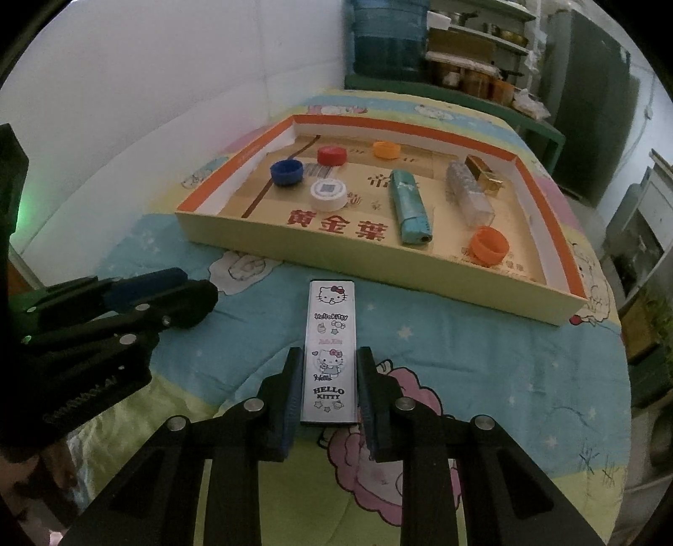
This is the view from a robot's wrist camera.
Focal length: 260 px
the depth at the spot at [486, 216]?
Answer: Roughly 173 millimetres
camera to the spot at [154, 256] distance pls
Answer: Roughly 181 millimetres
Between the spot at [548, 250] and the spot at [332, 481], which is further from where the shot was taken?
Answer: The spot at [548, 250]
